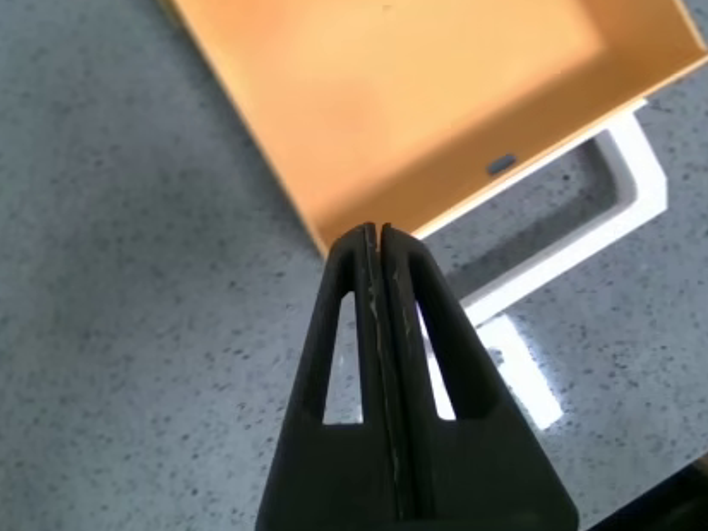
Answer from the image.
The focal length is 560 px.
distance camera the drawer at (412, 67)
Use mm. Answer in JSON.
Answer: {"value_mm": 300}
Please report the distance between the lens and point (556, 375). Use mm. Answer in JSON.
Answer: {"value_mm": 311}
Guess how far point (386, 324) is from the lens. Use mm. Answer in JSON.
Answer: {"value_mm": 108}
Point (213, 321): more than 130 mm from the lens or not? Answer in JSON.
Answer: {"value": true}
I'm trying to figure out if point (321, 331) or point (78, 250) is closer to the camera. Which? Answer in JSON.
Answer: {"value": "point (321, 331)"}
